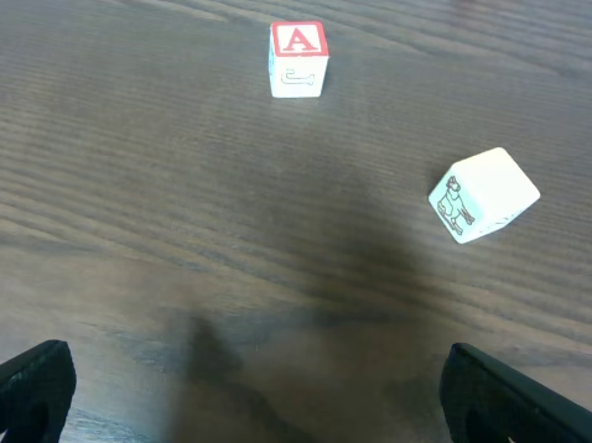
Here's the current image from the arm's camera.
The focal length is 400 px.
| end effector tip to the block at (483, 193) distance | 5.5 inches |
